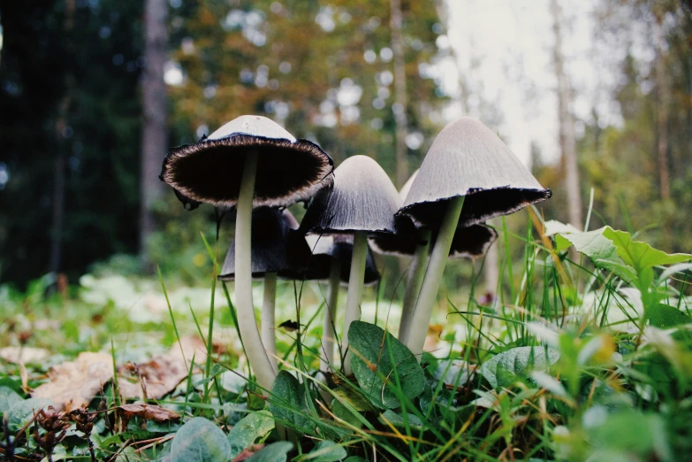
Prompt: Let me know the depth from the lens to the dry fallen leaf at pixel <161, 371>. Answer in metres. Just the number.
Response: 0.233

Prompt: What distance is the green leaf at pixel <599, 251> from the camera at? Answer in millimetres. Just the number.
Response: 156

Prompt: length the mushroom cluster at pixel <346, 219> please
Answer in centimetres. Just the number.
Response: 13.0

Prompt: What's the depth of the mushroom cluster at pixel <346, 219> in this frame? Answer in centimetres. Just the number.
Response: 16.7

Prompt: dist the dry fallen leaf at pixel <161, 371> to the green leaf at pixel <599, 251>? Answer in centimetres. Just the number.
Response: 19.1

